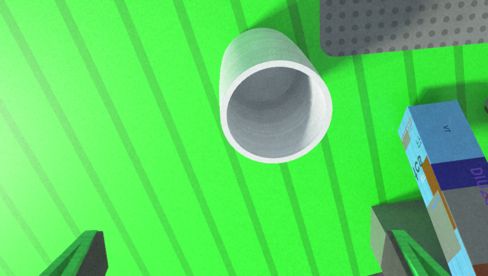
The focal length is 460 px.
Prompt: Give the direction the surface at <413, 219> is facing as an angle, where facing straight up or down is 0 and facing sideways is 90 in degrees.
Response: Approx. 90°.

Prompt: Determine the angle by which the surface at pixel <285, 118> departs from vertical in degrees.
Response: Approx. 2°.

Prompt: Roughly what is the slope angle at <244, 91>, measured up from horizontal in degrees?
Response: Approx. 0°.

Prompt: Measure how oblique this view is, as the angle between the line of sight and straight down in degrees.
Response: Approx. 28°.

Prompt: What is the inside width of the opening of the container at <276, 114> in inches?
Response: Approx. 3 inches.

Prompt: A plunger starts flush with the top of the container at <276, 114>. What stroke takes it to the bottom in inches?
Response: Approx. 4 inches.

